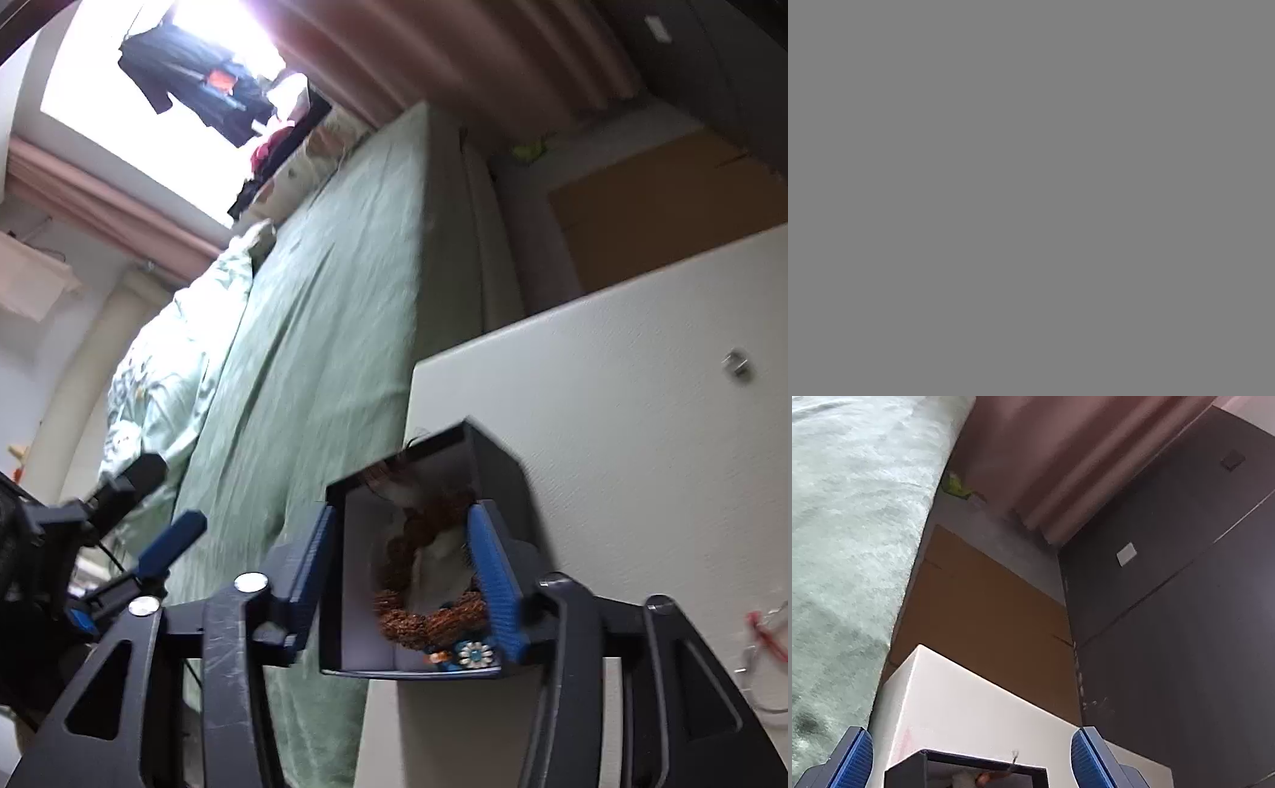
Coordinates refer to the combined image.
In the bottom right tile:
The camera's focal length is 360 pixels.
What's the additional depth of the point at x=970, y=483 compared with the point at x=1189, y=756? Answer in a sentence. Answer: I'd say 31.3 inches.
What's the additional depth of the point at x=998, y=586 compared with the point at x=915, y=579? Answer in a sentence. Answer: I'd say 11.2 inches.
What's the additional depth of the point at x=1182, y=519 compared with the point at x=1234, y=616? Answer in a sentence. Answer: I'd say 14.5 inches.
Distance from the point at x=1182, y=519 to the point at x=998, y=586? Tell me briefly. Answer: About 30.1 inches, straight-line.
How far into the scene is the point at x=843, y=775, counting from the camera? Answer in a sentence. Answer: I'd say 3.0 inches.
